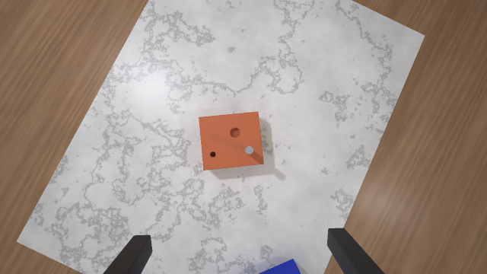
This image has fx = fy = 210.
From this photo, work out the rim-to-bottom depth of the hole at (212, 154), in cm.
1.1 cm
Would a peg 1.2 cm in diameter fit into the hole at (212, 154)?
No
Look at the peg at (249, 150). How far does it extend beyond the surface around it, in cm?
3.7 cm
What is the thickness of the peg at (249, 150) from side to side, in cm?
0.8 cm
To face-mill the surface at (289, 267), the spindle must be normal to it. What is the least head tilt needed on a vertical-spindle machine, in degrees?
90°
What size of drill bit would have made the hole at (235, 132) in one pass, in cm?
1.2 cm
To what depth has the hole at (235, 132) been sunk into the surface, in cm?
0.6 cm
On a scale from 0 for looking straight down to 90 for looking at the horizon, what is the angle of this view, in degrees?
4°
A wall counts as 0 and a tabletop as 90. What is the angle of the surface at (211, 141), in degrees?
90°
